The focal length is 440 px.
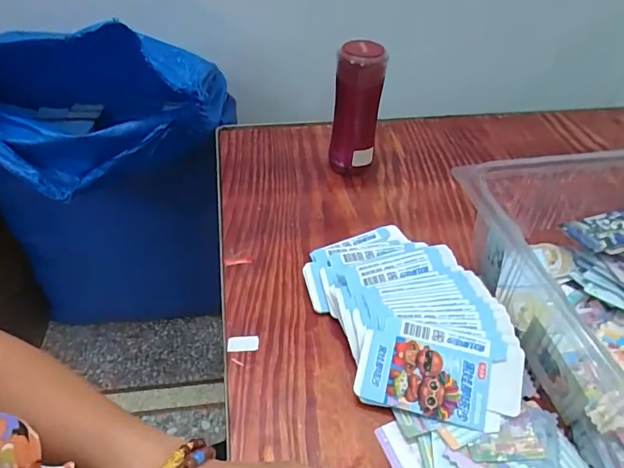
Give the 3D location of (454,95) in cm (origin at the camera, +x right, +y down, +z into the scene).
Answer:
(25.5, -24.6, 78.9)

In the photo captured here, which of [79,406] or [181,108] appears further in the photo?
[181,108]

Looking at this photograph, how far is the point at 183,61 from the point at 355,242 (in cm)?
44.9

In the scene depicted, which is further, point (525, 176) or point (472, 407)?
point (525, 176)

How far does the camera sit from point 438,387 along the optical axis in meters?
0.413

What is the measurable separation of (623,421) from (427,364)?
16.0 cm

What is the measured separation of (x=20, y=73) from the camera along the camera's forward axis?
0.859 meters

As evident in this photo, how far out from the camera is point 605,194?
0.537 m

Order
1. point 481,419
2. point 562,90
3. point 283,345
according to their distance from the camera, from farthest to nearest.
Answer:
point 562,90, point 283,345, point 481,419

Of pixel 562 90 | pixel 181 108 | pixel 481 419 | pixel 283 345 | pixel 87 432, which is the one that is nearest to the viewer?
pixel 87 432

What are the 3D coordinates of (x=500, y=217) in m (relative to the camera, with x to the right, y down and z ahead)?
(0.192, -0.017, 0.452)

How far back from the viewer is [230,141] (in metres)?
0.784

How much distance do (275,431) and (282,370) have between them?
0.063 meters

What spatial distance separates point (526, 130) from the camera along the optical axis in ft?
2.735

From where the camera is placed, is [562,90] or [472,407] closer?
[472,407]

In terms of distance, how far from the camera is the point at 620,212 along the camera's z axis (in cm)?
54.8

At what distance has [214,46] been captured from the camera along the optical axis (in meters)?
0.834

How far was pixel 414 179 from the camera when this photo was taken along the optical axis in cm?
68.7

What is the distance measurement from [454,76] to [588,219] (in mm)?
326

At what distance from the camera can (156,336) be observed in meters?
1.217

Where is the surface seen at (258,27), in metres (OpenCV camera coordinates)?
(-0.083, -0.320, 0.684)

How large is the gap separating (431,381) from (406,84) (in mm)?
516

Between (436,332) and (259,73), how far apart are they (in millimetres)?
654
